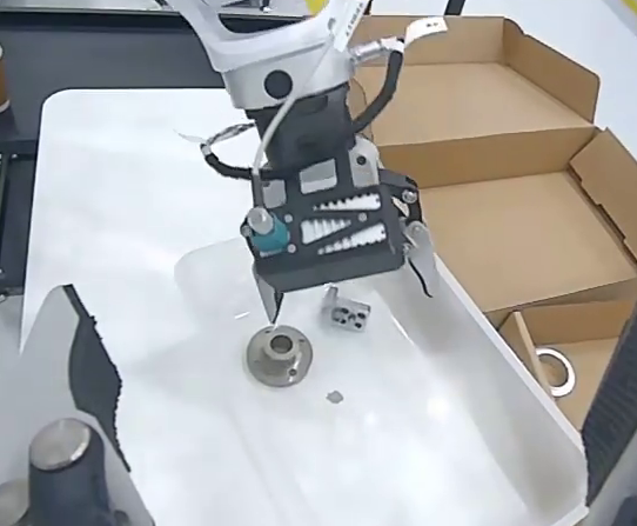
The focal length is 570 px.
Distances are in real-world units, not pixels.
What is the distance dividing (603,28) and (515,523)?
6.800ft

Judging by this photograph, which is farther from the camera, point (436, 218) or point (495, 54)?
point (495, 54)

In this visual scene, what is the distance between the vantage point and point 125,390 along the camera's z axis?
45.4cm

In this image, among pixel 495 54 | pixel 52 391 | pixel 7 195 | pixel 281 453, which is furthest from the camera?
pixel 7 195

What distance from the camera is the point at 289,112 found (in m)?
0.308

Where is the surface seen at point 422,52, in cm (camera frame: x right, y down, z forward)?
(13.1, -26.9, 71.9)

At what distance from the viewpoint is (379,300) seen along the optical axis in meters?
0.521

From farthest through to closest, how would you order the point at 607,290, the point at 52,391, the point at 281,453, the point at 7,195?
1. the point at 7,195
2. the point at 607,290
3. the point at 281,453
4. the point at 52,391

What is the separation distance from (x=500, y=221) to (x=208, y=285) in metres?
0.310

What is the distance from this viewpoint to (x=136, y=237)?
1.742 ft

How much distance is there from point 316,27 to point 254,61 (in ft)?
0.123

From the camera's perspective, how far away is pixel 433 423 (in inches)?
18.26

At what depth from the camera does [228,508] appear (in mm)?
415

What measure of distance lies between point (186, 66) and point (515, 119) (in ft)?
1.903

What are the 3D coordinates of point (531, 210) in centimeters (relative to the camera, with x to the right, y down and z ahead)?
(23.8, -5.3, 61.9)

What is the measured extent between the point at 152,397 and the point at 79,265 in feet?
0.447

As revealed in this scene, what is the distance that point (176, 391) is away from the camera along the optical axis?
1.502 feet

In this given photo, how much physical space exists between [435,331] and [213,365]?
0.183 m

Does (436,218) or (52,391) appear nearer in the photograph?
(52,391)

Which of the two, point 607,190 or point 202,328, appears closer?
point 202,328

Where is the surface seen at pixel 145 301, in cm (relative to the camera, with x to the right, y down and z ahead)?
(-14.3, 3.5, 49.6)

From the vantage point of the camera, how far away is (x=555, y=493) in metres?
0.402

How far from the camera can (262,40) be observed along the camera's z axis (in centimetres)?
29.4
